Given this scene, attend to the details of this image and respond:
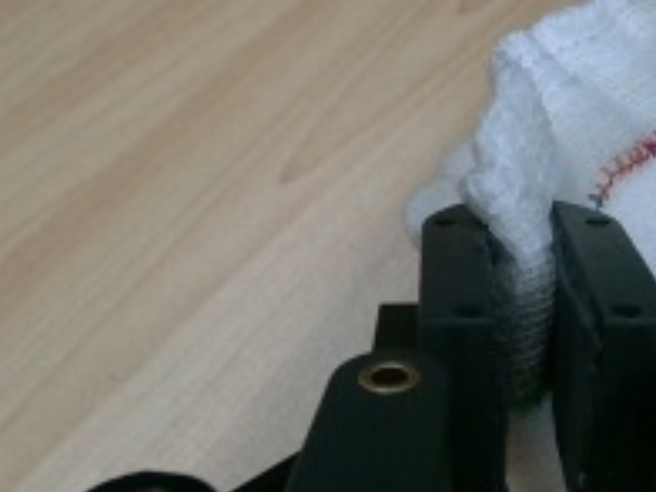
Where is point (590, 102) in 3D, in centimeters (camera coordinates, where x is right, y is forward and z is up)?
(4.4, 11.8, 2.4)

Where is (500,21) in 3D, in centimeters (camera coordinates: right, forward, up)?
(5.1, 21.3, 6.6)

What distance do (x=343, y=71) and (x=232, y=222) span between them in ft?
0.18

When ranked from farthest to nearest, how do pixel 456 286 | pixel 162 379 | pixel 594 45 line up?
1. pixel 162 379
2. pixel 594 45
3. pixel 456 286

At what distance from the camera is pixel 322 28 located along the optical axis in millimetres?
221

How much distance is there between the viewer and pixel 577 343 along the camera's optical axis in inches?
3.31

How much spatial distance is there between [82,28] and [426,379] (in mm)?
195

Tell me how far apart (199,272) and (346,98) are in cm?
6.3

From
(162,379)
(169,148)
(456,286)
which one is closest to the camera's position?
(456,286)

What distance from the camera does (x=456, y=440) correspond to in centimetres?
8.1

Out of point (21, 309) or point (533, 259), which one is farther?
point (21, 309)

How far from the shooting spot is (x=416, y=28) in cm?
21.6

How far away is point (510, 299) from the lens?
0.10 metres

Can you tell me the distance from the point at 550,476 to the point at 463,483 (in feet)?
0.09

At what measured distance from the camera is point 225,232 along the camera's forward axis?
0.19 meters

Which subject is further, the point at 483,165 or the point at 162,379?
the point at 162,379

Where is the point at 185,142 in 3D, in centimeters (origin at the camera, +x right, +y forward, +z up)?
(-3.6, 20.6, 2.7)

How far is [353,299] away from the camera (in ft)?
0.57

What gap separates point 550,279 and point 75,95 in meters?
0.16

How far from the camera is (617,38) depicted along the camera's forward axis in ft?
0.40

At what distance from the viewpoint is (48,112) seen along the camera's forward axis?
21.8 centimetres

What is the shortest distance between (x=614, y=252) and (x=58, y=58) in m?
0.19

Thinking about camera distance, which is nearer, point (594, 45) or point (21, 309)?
point (594, 45)
